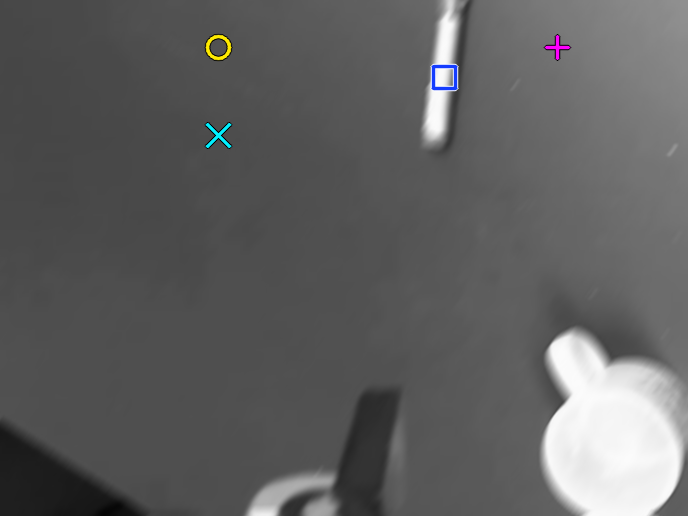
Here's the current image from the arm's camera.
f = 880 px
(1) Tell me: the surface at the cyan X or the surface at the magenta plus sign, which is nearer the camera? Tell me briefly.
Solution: The surface at the magenta plus sign.
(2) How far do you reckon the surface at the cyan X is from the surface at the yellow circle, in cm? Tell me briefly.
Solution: Just about 6.9 cm.
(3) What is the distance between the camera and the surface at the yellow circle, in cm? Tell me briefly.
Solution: Roughly 74.0 cm.
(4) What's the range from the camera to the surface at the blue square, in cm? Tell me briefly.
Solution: It's about 64.6 cm away.
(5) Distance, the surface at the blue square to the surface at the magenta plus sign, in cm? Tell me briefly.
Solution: ~8.4 cm
